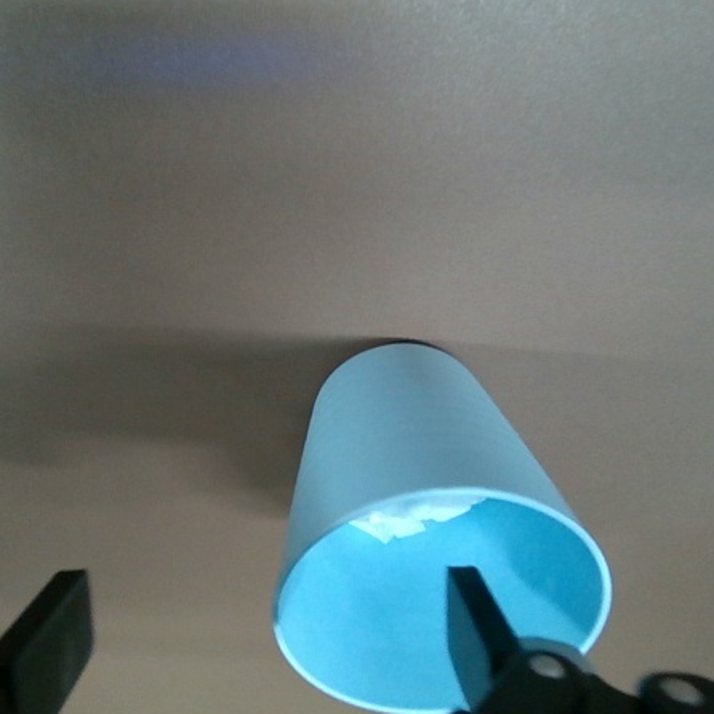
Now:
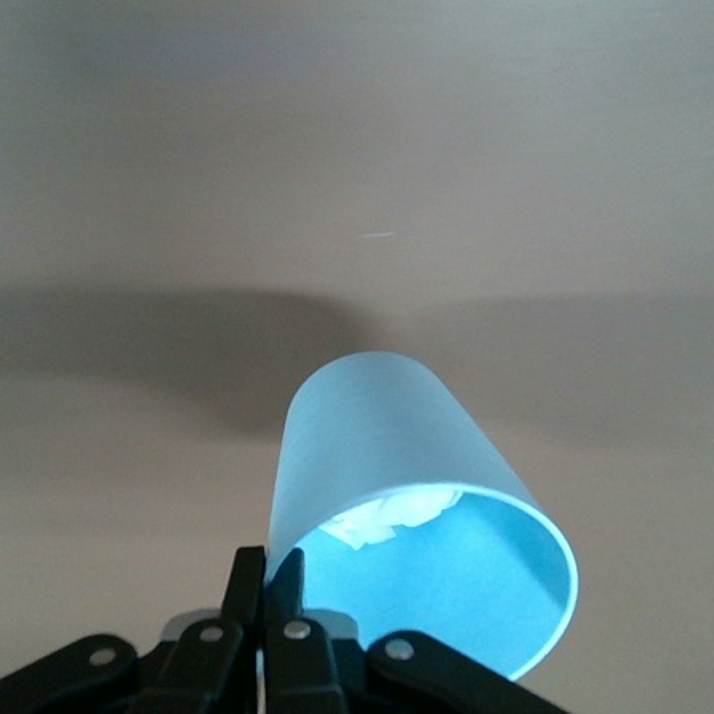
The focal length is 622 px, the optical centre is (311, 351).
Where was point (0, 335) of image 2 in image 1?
out of view
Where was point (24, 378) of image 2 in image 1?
out of view
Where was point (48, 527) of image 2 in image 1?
out of view
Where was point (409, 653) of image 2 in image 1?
on the gripper
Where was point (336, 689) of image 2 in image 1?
on the gripper
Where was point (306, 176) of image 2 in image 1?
out of view
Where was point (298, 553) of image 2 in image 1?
on the gripper
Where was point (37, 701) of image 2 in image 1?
on the gripper
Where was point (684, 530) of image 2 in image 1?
hidden
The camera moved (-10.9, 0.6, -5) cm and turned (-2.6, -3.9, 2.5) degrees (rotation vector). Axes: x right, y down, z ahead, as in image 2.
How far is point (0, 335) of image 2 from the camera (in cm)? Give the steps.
Match in image 1: out of view, so can't triangulate
Estimated depth ≈ 26.7 cm
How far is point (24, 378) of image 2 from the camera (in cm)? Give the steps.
Match in image 1: out of view, so can't triangulate
Estimated depth ≈ 27.8 cm
